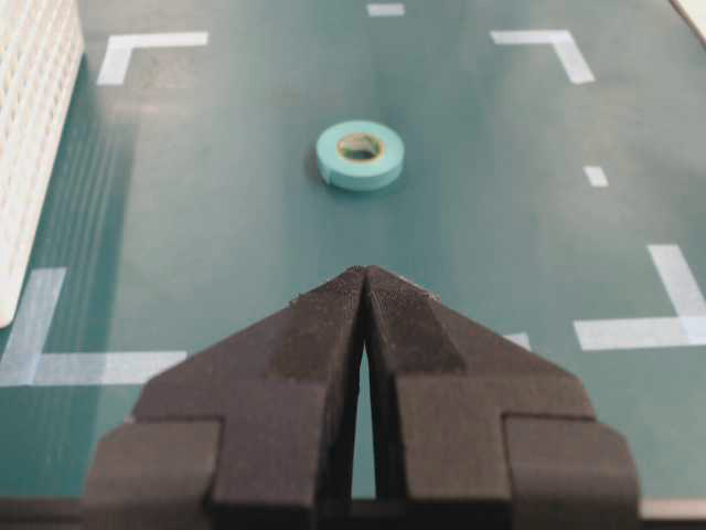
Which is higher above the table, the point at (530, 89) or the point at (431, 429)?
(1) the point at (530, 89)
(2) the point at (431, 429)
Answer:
2
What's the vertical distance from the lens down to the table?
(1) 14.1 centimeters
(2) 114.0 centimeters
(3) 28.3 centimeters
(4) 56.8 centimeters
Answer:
3
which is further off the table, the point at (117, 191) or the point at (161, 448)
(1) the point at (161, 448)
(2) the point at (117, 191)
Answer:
1
